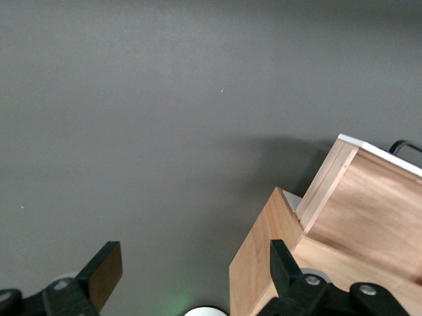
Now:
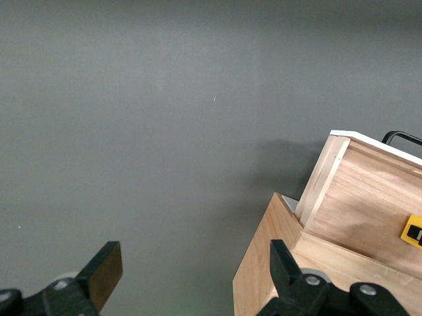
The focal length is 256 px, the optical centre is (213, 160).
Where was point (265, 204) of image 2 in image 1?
[265, 197]
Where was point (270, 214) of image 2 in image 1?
[270, 208]
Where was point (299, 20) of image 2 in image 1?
[316, 11]
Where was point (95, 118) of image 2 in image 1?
[98, 103]
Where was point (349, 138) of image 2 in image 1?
[358, 147]
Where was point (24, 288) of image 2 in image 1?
[28, 263]
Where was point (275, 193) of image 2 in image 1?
[276, 188]
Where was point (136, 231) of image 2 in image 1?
[137, 216]
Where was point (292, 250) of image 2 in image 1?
[292, 251]
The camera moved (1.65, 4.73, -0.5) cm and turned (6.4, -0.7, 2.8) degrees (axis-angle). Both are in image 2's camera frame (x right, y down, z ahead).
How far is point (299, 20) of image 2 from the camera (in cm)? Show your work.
Same point in image 1: (316, 11)
Lens distortion: small
Without the rotation = (316, 11) rotated by (-6.4, 0.7, -2.8) degrees = (307, 42)
Disparity in y = 42 - 20 = 22 px
Pixels from centre = 42 - 160 = -118 px
Depth = (focal length * move down - pixels from centre * move ahead) / disparity = (256 * 4.73 - (-118) * (-0.5)) / 22 = (1210.88 - 59) / 22 = 1151.88 / 22 = 52.4 cm
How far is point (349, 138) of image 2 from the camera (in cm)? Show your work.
Same point in image 1: (358, 147)
Lens distortion: small
Without the rotation = (358, 147) rotated by (-6.4, 0.7, -2.8) degrees = (362, 168)
Disparity in y = 168 - 138 = 30 px
Pixels from centre = 168 - 160 = 8 px
Depth = (focal length * move down - pixels from centre * move ahead) / disparity = (256 * 4.73 - 8 * (-0.5)) / 30 = (1210.88 - (-4)) / 30 = 1214.88 / 30 = 40.5 cm
